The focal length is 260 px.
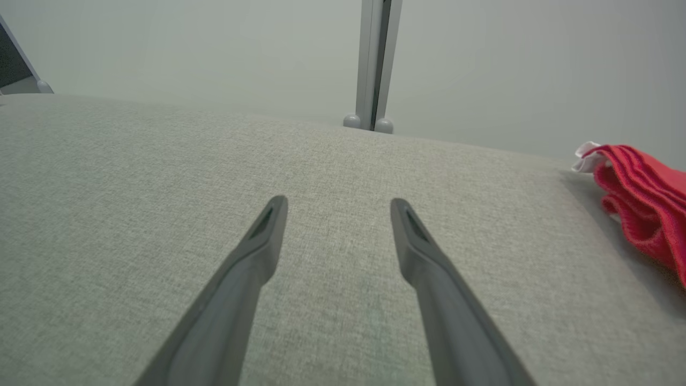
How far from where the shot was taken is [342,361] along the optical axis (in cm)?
11.0

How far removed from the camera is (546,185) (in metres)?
0.213

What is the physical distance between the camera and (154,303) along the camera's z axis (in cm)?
12.5

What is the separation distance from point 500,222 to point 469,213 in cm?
2.1

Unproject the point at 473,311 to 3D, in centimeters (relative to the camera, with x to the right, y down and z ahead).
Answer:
(3.2, 3.0, 6.2)

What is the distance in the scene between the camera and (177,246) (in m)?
0.150

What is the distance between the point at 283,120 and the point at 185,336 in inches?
11.02

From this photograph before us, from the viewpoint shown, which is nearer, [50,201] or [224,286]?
[224,286]

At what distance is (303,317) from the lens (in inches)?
4.87

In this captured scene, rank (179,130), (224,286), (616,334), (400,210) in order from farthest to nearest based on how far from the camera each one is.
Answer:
1. (179,130)
2. (616,334)
3. (400,210)
4. (224,286)

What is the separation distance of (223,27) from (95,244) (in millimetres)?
512

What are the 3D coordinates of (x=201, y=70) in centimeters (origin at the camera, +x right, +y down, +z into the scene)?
(-31.2, -26.7, 58.3)

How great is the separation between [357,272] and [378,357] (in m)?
0.042

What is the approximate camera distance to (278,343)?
0.376 feet

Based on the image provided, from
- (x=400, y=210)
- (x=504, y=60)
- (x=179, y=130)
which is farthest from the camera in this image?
(x=504, y=60)

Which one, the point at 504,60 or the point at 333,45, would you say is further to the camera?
the point at 333,45

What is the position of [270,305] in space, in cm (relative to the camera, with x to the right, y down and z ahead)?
(-3.4, 5.7, 12.7)

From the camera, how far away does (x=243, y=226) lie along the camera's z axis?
16.4 centimetres

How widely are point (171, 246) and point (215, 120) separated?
186 mm

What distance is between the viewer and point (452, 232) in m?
0.167

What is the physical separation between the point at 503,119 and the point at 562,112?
0.095 metres

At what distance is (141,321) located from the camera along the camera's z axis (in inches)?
4.69

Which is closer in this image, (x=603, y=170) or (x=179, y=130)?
(x=603, y=170)
